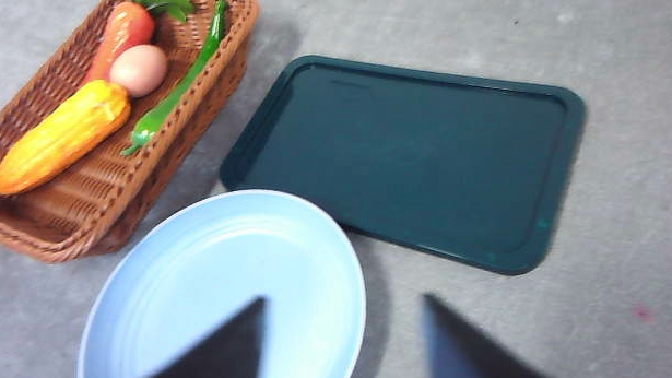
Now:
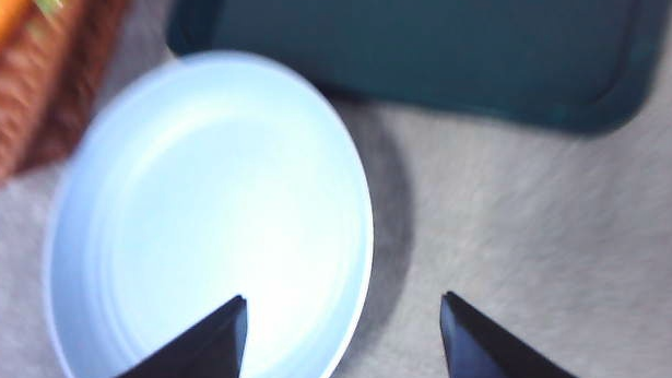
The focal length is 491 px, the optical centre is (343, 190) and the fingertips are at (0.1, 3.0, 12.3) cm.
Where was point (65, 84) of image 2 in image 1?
[138, 196]
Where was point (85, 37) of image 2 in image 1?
[163, 166]
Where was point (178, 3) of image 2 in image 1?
[235, 153]
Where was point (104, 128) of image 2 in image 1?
[163, 230]
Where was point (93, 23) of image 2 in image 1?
[170, 158]
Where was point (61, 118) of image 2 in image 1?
[125, 220]
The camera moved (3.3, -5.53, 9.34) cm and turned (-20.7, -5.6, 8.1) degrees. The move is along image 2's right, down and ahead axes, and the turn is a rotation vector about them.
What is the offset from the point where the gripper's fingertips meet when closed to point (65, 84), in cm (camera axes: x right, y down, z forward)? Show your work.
Same point in image 1: (138, 196)
Lens distortion: small
Without the rotation = (138, 196) rotated by (20.7, 5.6, -8.1) degrees = (174, 42)
Shift in x = 174 − 65 = 109 px
Pixels from centre = 174 − 343 = -169 px
Depth = (focal length × move right − pixels from centre × move ahead) ÷ shift = (491 × 3.3 − (-169) × 9.34) ÷ 109 = (1620.3 − (-1578.46)) ÷ 109 = 3198.76 ÷ 109 = 29.3 cm
Right of the camera ≈ -16.4 cm
Down from the camera ≈ -6.3 cm
Offset = (right, down, depth) − fingertips = (-16.4, -6.3, 29.3) − (0.1, 3.0, 12.3) = (-16.5, -9.3, 17.0) cm
Between the fingers? no
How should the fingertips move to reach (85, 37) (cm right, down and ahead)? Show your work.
Same point in image 1: (163, 166)
Lens distortion: small
Without the rotation = (163, 166) rotated by (20.7, 5.6, -8.1) degrees = (190, 6)
Shift in x = 190 − 85 = 105 px
Pixels from centre = 190 − 343 = -153 px
Depth = (focal length × move right − pixels from centre × move ahead) ÷ shift = (491 × 3.3 − (-153) × 9.34) ÷ 105 = (1620.3 − (-1429.02)) ÷ 105 = 3049.32 ÷ 105 = 29.0 cm
Right of the camera = (x − centre x) × depth ÷ focal length = (85 − 343) × 29.0 ÷ 491 = -15.2 cm
Down from the camera = (y − centre y) × depth ÷ focal length = (37 − 190) × 29.0 ÷ 491 = -9.0 cm
Offset = (right, down, depth) − fingertips = (-15.2, -9.0, 29.0) − (0.1, 3.0, 12.3) = (-15.3, -12.0, 16.7) cm
Between the fingers? no
